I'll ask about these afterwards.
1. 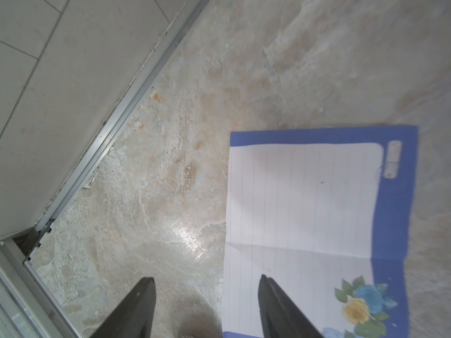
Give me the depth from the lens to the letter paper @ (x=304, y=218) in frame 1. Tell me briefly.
The depth is 14.7 centimetres.
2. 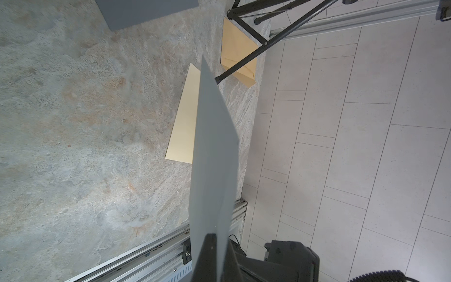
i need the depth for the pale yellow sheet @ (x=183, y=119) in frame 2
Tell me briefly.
I'd say 39.2 centimetres.
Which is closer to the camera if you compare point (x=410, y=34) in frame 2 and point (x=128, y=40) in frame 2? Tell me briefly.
It looks like point (x=128, y=40) in frame 2 is nearer.
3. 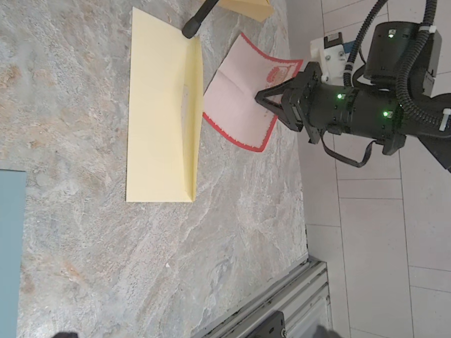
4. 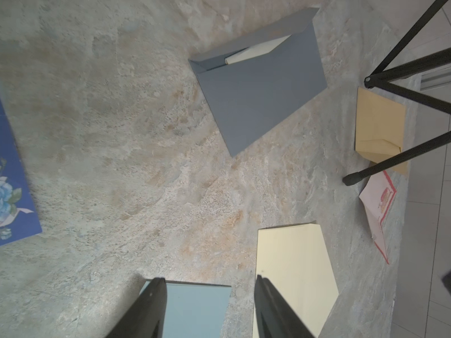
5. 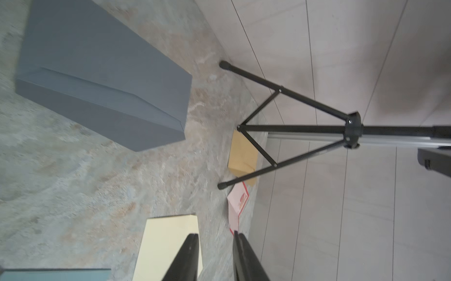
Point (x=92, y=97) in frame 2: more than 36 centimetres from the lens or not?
nope
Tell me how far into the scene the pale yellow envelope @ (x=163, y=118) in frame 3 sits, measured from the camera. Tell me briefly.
It's roughly 42.0 centimetres from the lens.
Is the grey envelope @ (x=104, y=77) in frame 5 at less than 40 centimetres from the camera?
yep
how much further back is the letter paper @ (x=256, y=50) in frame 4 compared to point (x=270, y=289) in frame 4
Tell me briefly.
By about 15.8 centimetres.
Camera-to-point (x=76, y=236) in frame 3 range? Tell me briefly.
Maybe 32.9 centimetres.
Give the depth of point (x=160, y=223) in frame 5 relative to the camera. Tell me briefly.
Maybe 28.7 centimetres.
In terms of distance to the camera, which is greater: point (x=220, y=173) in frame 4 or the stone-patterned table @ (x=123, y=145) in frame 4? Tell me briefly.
Point (x=220, y=173) in frame 4.
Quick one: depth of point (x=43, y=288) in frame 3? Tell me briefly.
I'd say 30.2 centimetres.
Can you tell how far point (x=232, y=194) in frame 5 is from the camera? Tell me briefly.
Depth: 50.8 centimetres.
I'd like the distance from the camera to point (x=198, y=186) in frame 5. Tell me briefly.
Estimated at 37.4 centimetres.
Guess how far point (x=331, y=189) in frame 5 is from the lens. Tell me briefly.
About 64.3 centimetres from the camera.
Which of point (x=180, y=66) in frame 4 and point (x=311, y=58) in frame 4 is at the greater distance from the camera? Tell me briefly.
Point (x=311, y=58) in frame 4, by depth.
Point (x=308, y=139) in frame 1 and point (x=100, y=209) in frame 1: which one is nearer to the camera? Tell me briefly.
It's point (x=308, y=139) in frame 1.
